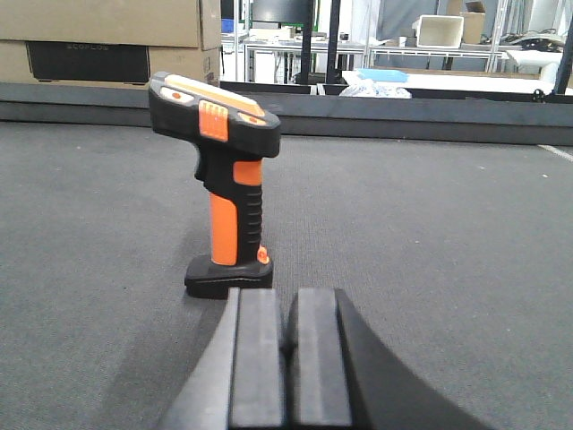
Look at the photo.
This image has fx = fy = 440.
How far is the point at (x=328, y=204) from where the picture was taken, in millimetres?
Approximately 601 mm.
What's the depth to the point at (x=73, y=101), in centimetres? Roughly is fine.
Its depth is about 93 cm.
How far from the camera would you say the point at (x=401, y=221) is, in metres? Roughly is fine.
The point at (x=401, y=221) sits about 0.56 m away.
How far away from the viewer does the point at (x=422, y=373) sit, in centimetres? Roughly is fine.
Roughly 32 cm.
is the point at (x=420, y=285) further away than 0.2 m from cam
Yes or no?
Yes
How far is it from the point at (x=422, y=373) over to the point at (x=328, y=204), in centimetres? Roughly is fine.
31 cm or so.
